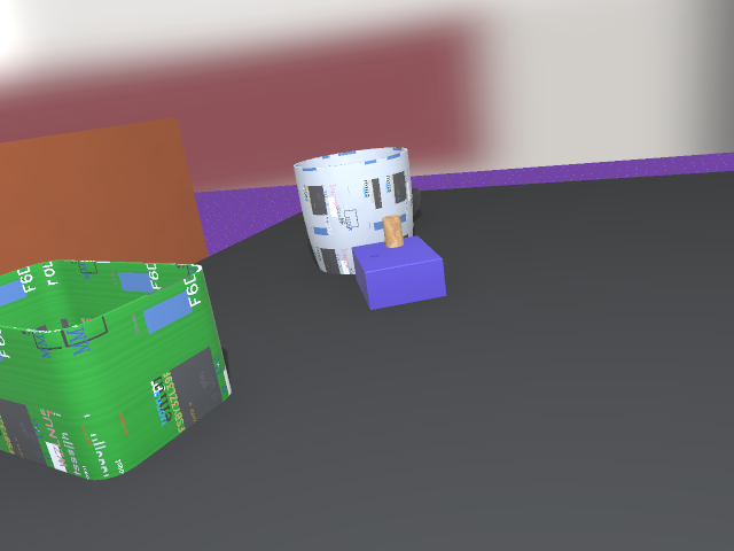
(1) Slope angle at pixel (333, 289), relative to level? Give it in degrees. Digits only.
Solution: 0
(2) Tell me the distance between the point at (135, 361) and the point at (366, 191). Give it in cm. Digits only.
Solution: 24.3
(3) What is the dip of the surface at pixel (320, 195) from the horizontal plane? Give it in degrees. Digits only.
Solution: 89
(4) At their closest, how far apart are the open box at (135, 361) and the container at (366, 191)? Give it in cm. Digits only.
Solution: 17.2
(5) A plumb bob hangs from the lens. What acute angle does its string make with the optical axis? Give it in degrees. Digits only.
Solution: 72
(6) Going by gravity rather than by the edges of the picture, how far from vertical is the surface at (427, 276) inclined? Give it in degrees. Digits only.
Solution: 0
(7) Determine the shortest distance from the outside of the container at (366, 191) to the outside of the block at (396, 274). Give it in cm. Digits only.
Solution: 0.8
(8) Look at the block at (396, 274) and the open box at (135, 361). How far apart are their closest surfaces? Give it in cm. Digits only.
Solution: 11.6
